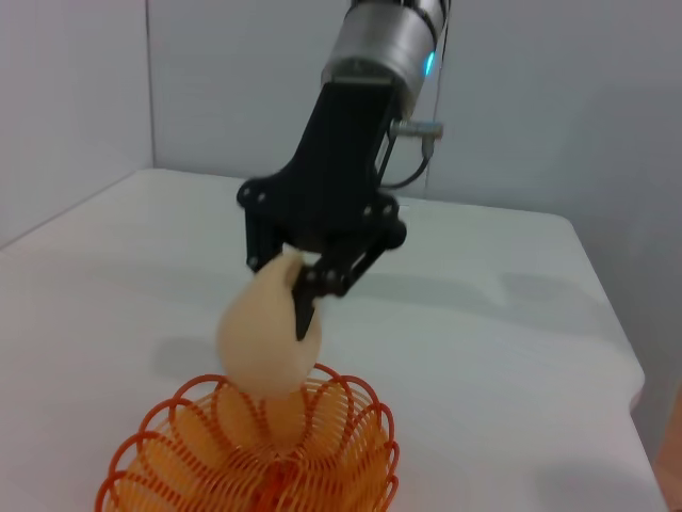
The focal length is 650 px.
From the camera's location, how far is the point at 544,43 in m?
0.771

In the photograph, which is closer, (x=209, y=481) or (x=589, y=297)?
(x=209, y=481)

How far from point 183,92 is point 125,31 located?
0.111 meters

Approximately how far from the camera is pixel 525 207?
0.865 meters

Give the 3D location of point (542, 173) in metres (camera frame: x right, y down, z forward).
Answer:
(0.269, -0.110, 0.840)

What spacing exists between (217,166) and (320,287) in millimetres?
627

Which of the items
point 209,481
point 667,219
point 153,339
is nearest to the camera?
point 209,481

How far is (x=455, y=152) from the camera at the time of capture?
84.7 centimetres

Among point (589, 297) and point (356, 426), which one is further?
point (589, 297)

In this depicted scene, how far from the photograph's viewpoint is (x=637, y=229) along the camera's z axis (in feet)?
2.763

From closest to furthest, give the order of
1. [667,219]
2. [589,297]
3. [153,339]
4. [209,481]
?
[209,481] < [153,339] < [589,297] < [667,219]

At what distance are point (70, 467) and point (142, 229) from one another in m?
0.369

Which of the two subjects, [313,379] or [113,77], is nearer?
[313,379]

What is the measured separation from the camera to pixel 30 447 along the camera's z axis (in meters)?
0.384

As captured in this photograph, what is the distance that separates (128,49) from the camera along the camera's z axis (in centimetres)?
79.3

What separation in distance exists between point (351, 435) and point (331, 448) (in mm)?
13

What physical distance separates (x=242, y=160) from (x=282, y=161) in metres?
0.057

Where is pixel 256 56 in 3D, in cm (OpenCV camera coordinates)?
(-9.9, -25.9, 83.1)

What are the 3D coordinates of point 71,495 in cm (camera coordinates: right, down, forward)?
(-14.1, 12.7, 35.3)

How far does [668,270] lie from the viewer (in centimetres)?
84.6

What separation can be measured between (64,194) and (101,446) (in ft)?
1.316

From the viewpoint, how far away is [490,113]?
0.818 meters

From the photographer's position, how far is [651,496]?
15.36 inches
